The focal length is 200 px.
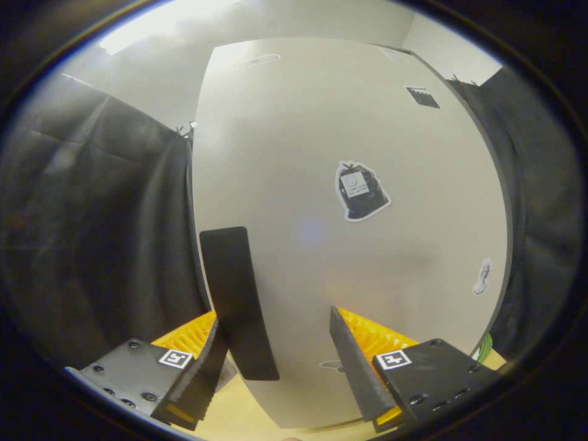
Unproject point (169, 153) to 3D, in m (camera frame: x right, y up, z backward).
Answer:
(-0.580, 0.370, -0.766)

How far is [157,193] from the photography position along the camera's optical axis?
683 millimetres

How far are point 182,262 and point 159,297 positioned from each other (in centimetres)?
20.6

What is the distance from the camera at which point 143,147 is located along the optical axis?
597mm

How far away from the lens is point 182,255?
2.429 ft

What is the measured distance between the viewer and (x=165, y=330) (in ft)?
1.74

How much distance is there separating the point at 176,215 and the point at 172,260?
0.22m

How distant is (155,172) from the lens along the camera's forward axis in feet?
2.22

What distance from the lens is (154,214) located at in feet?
2.16

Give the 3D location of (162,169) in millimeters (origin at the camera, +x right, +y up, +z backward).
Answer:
(-576, 261, -717)

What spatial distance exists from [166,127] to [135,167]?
32.8 cm

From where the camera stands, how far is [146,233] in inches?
23.87

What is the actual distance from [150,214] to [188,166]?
14.52 inches

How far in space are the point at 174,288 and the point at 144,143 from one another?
2.308ft

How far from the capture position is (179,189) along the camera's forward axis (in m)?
0.80

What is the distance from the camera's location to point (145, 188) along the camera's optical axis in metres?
0.63

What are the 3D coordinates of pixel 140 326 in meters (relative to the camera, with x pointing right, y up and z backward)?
(-0.535, -0.413, -0.441)
